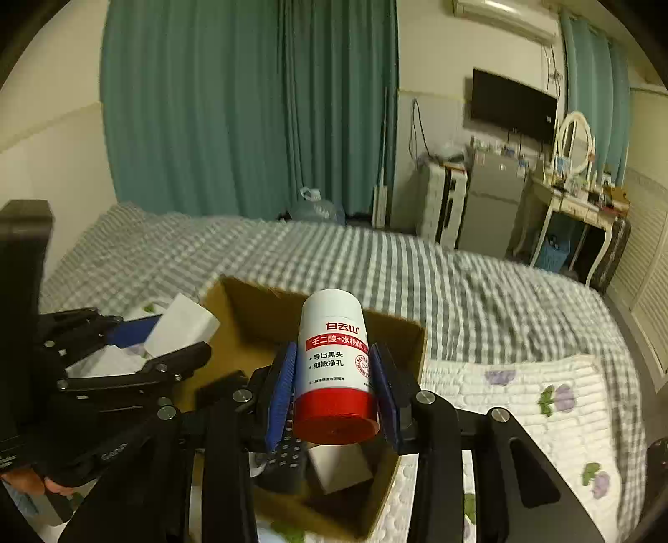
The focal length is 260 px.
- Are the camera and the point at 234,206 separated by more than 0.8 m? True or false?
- true
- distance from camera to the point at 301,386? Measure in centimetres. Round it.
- About 10 cm from the camera.
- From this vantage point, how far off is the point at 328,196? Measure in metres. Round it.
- 2.23 m from the camera.
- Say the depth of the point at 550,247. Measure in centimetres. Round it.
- 137 cm or so.
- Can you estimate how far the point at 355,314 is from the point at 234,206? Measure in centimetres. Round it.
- Straight line: 163 cm.
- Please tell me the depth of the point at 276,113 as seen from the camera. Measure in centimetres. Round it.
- Around 175 cm.
